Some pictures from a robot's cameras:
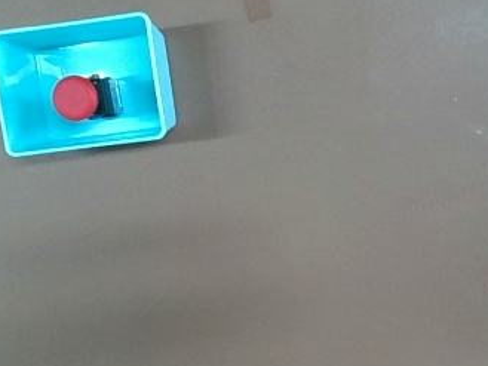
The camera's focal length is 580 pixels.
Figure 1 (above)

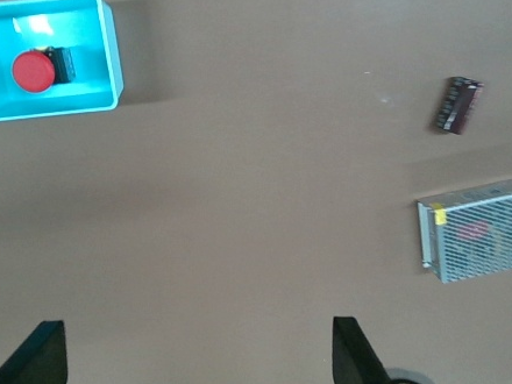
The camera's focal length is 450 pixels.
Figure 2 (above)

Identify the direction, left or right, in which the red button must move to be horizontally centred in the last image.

right

